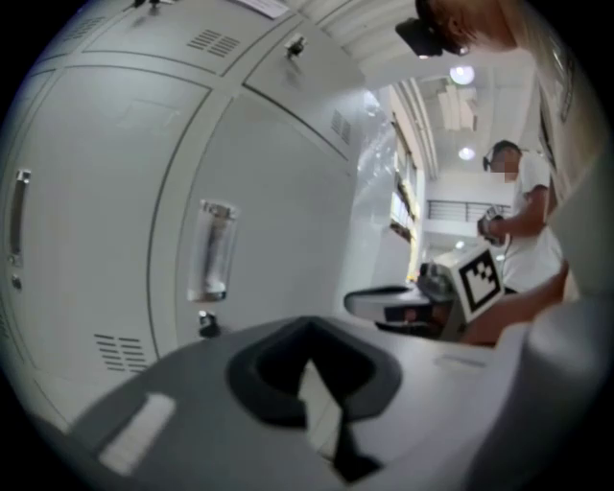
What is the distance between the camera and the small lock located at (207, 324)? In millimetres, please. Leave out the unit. 155
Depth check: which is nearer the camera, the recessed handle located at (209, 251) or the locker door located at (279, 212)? recessed handle
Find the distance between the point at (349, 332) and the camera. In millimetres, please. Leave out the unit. 74
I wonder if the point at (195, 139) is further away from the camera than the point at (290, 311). No.
